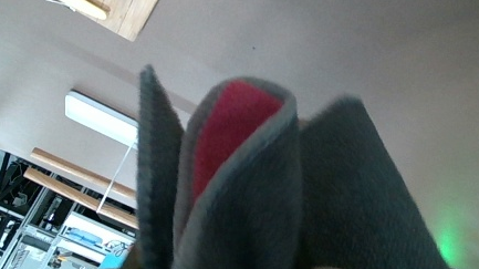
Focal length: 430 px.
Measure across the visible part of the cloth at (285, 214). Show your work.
Actual size ≈ 9.8 cm
Opposite edges: (138, 209), (423, 220)
Size in the image = √((423 - 138)² + (220 - 209)²) = 285 px
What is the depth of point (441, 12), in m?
0.289
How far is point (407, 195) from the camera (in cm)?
15.8
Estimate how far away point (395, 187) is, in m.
0.158
